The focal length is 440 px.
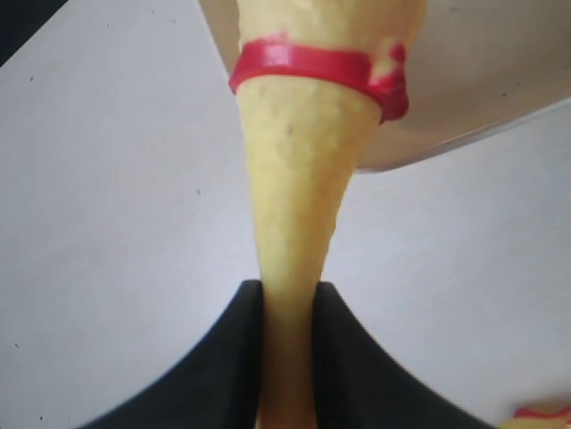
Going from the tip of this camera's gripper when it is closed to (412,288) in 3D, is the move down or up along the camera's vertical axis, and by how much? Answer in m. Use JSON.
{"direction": "down", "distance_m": 0.030}

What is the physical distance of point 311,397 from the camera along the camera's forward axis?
0.332 ft

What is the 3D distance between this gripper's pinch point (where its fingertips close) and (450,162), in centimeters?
19.1

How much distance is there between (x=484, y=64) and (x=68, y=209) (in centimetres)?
37.9

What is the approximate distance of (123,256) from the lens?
0.401 m

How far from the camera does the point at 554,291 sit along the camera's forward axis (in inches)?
10.00

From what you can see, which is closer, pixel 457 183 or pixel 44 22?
pixel 457 183

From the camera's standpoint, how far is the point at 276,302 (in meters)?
0.103

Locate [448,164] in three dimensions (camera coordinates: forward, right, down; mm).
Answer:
(274, 102, -19)

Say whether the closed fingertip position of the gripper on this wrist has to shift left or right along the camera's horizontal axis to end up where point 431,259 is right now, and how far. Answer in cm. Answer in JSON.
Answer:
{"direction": "right", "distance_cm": 9.3}

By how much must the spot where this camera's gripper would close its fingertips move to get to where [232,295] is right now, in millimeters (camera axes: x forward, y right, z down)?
(233, -43, 49)

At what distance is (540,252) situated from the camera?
0.839 feet

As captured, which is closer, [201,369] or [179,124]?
[201,369]

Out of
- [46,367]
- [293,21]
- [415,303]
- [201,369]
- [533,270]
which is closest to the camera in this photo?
[201,369]

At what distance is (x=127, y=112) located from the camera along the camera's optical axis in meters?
0.387

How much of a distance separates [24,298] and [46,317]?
37 millimetres

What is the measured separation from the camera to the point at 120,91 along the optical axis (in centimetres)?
38.8

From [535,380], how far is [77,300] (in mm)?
390

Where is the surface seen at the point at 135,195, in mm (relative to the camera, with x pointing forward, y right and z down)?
(389, -132, 1)

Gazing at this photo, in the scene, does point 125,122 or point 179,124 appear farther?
point 125,122

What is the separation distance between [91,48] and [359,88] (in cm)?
37.0

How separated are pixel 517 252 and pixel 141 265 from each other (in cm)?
29.6

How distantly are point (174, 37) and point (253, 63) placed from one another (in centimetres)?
28.7

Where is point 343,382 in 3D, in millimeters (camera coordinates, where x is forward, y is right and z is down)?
(71, 10, 30)

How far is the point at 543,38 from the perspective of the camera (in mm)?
244

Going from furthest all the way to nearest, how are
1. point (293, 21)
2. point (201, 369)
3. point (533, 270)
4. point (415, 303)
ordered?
point (415, 303) > point (533, 270) > point (293, 21) > point (201, 369)

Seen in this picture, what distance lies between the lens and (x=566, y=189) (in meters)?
0.248
